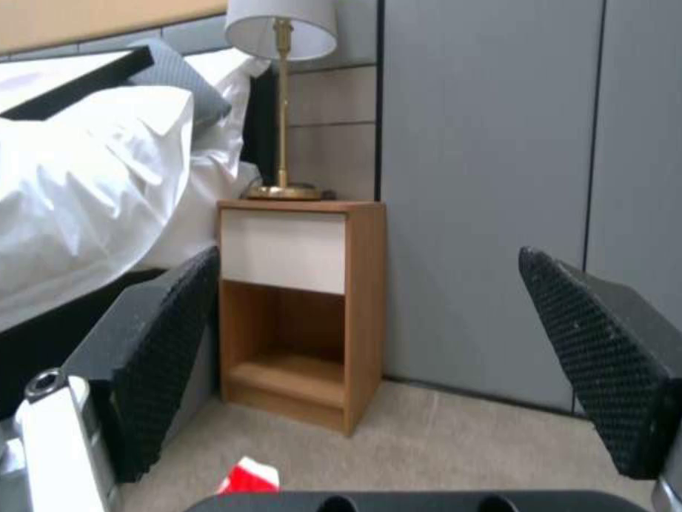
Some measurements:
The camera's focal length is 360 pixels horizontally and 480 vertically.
**How far does the spot at pixel (138, 251) lie from the point of view of this shot (millimetres)?**
665 mm

**What's the z-distance of the spot at pixel (359, 421) from the camera (millimetres)?**
904 mm

**Find the real distance, not the image one, between the spot at pixel (359, 421) and the spot at pixel (386, 448). In millimetres, please.**
120 mm

**Identify whichever of the spot at pixel (52, 106) and the spot at pixel (210, 177) lies farther from the camera.**
the spot at pixel (210, 177)

